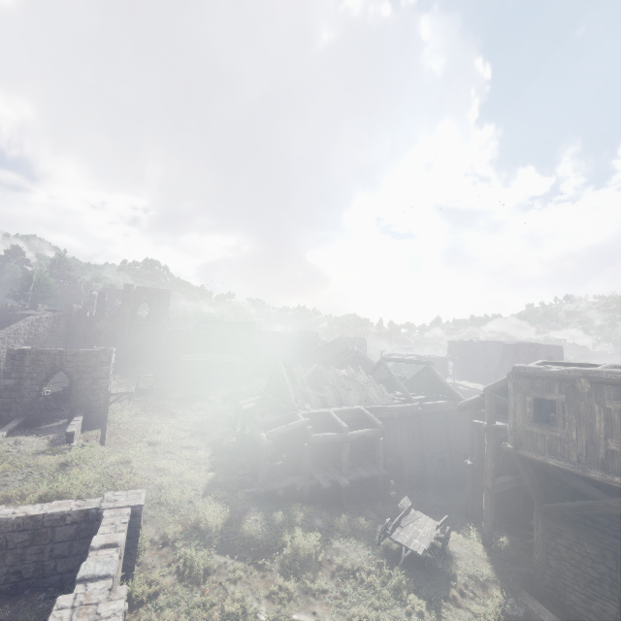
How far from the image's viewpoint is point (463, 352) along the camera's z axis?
187 ft

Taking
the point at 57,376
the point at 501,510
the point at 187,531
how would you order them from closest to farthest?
the point at 187,531
the point at 501,510
the point at 57,376

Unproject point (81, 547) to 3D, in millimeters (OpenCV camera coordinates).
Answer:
(-7279, 7557, 9891)

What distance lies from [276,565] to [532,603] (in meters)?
9.23

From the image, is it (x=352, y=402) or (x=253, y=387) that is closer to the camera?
(x=352, y=402)

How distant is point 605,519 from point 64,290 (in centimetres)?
7722

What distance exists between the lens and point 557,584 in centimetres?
1166

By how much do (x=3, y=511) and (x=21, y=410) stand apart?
15.2m

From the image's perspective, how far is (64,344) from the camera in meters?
38.3

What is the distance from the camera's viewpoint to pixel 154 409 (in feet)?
96.6

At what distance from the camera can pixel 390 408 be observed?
21516 mm

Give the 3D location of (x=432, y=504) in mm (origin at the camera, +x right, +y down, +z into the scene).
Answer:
(7354, 11689, 18750)

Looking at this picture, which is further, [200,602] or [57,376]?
[57,376]

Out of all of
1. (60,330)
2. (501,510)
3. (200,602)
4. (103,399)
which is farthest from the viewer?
(60,330)

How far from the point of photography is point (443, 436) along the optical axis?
22.6 m

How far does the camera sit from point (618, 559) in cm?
1028

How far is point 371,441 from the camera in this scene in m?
20.6

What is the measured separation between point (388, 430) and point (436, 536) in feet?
25.7

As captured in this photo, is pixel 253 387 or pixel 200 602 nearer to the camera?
pixel 200 602

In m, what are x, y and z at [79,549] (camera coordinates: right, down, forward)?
(-7.34, 7.59, 9.85)

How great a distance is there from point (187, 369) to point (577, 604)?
41.9 m

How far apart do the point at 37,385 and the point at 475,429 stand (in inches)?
1129

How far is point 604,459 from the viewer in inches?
367
